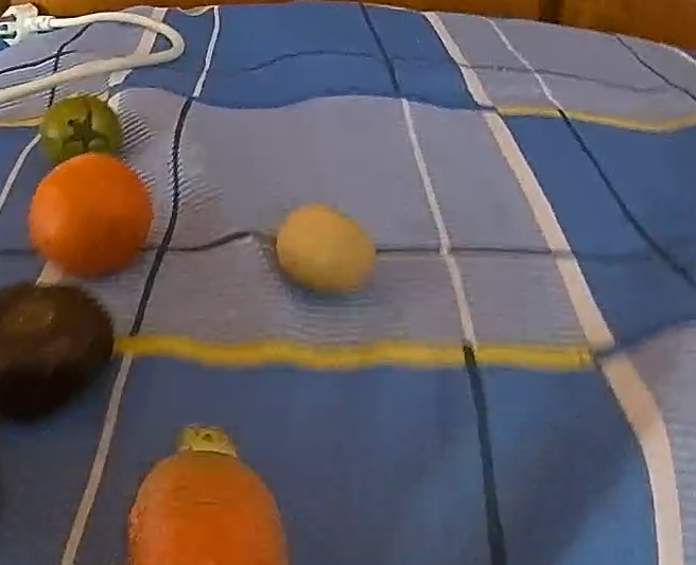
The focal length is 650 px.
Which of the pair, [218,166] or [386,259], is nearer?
[386,259]

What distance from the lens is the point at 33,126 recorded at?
28.2cm

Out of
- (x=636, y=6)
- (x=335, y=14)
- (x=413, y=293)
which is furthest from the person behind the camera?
(x=636, y=6)

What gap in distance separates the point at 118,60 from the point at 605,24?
346 mm

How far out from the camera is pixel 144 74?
12.37 inches

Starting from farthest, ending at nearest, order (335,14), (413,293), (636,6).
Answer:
(636,6)
(335,14)
(413,293)

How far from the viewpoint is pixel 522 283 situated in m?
0.197

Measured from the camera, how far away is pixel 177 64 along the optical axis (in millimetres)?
331

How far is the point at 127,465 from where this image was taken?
0.141 meters

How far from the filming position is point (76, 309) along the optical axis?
0.513ft

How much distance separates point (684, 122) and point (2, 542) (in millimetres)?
340

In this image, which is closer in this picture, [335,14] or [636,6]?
[335,14]

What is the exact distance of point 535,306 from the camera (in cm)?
18.9

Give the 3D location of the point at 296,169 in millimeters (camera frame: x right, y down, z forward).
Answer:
(-18, -43, 243)

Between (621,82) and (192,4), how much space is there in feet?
0.926

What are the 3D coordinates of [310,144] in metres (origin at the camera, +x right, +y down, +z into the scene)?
(-0.013, -0.055, 0.258)

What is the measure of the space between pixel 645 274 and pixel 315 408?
12.3 cm

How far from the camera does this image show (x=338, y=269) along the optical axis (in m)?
0.184

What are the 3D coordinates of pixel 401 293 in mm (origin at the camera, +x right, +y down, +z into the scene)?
(16, 3, 191)

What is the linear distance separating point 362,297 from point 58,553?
0.109 meters

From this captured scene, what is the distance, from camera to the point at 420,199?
23.1 centimetres

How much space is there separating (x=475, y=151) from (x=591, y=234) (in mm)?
63

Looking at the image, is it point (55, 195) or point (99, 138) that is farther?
point (99, 138)
